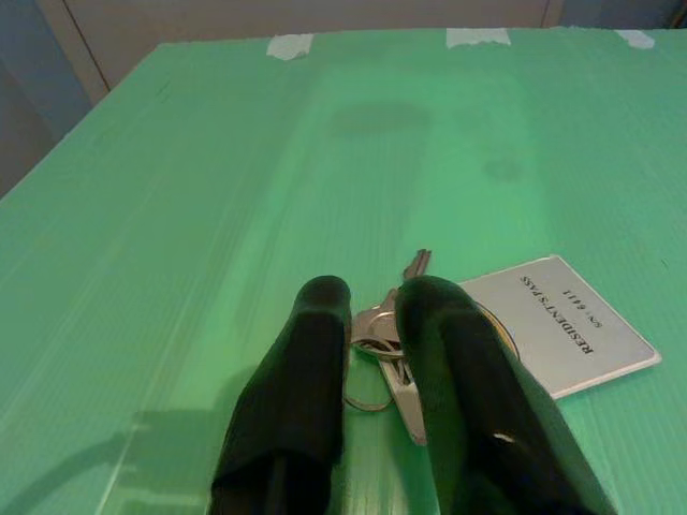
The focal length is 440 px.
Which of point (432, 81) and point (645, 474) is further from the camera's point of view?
point (432, 81)

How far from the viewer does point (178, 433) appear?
143 mm

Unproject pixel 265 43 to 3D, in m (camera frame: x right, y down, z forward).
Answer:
(-0.065, -0.172, 0.344)

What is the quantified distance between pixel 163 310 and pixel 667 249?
0.212 metres

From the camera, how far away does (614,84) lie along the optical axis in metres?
0.274

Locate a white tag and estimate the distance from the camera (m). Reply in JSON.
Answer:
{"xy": [564, 323], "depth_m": 0.147}

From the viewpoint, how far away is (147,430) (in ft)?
0.473

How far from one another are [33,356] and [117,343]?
33mm

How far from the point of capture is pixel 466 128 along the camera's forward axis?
24.8cm

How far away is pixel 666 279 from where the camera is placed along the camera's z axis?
171 mm

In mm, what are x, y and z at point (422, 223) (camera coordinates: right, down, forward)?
(35, -16, 199)

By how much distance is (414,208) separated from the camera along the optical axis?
0.206 metres

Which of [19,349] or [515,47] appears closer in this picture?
[19,349]

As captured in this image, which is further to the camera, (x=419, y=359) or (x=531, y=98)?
(x=531, y=98)

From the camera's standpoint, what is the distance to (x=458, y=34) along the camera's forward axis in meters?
0.333

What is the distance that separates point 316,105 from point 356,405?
0.661 ft

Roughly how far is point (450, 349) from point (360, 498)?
0.071 m

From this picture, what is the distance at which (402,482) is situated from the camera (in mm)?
120
